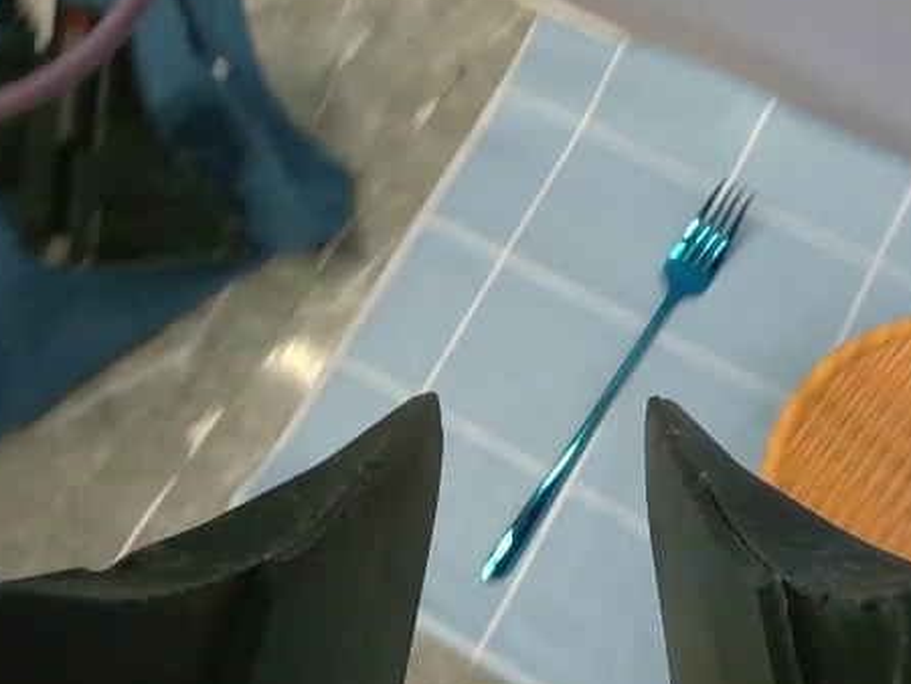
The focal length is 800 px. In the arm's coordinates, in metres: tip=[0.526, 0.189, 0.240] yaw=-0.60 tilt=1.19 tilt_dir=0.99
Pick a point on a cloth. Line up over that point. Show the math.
Cloth: pixel (7, 332)
Where the gripper would land: (584, 512)
Error right in the image ≈ -0.284 m
Error up in the image ≈ 0.084 m
Image right, in the arm's axes = (cos(yaw), sin(yaw)) = (cos(-0.60), sin(-0.60)) = (0.825, -0.565)
Image up, in the arm's axes = (-sin(yaw), cos(yaw)) = (0.565, 0.825)
Move = error right × image right + error up × image up = -0.284 × (0.825, -0.565) + 0.084 × (0.565, 0.825) = (-0.187, 0.230) m
New position = tip + move = (0.526, 0.189) + (-0.187, 0.230) = (0.339, 0.419) m
Distance to move = √((-0.187)² + 0.230²) = 0.296 m
Already lined up (within 0.02 m)? 0.296 ≥ 0.02, so no
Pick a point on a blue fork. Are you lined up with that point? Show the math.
Blue fork: pixel (699, 253)
Where the gripper would land: (584, 512)
Error right in the image ≈ 0.057 m
Error up in the image ≈ 0.122 m
Image right, in the arm's axes = (cos(yaw), sin(yaw)) = (cos(-0.60), sin(-0.60)) = (0.825, -0.565)
Image up, in the arm's axes = (-sin(yaw), cos(yaw)) = (0.565, 0.825)
Move = error right × image right + error up × image up = 0.057 × (0.825, -0.565) + 0.122 × (0.565, 0.825) = (0.116, 0.068) m
New position = tip + move = (0.526, 0.189) + (0.116, 0.068) = (0.642, 0.257) m
Distance to move = √(0.116² + 0.068²) = 0.134 m
Lined up (within 0.02 m)? 0.134 ≥ 0.02, so no
